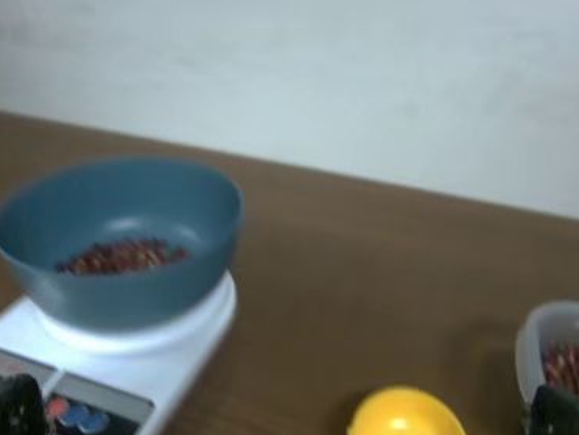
the depth at the point at [333, 339]?
Options: 96.5 centimetres | 39.6 centimetres | 25.3 centimetres | 61.8 centimetres
39.6 centimetres
Relative to the camera, is the point at [251, 173] nearer than the point at [554, 359]?
Options: Yes | No
No
distance from camera to the point at [181, 45]?
Options: 125.1 centimetres | 65.8 centimetres | 238.0 centimetres
65.8 centimetres
What distance separates the point at [528, 287] from the point at [251, 173]?
Options: 34.8 centimetres | 53.6 centimetres
34.8 centimetres
how far is the point at [58, 334] from the point at [554, 359] in real life
Options: 17.0 centimetres | 32.6 centimetres
32.6 centimetres
I'd like the distance from the camera to the point at [528, 287].
Options: 10.1 centimetres | 46.7 centimetres | 100.8 centimetres | 21.7 centimetres
46.7 centimetres
Give me the depth of the point at [58, 334].
Options: 17.3 centimetres | 34.2 centimetres | 8.8 centimetres | 67.3 centimetres
34.2 centimetres
